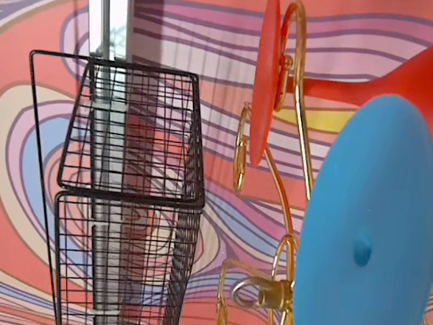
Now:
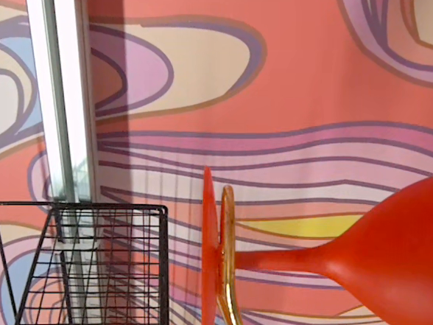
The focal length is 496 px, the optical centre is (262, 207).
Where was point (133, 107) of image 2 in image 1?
out of view
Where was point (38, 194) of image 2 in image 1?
[69, 56]
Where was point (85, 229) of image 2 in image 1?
[118, 88]
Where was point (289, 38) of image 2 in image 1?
out of view
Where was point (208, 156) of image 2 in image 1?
[238, 34]
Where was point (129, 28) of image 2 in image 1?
out of view
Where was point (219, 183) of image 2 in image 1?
[246, 64]
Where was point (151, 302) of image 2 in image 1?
[167, 181]
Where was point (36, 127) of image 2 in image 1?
out of view
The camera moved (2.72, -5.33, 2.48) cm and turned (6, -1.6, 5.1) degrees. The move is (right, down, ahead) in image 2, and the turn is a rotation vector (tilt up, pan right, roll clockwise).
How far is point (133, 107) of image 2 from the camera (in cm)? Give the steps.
In image 1: out of view, so can't triangulate
Depth ≈ 39.6 cm
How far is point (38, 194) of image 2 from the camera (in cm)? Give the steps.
In image 1: (69, 56)
Lens distortion: small, but non-square pixels can throw off triangulation
Depth ≈ 43.7 cm
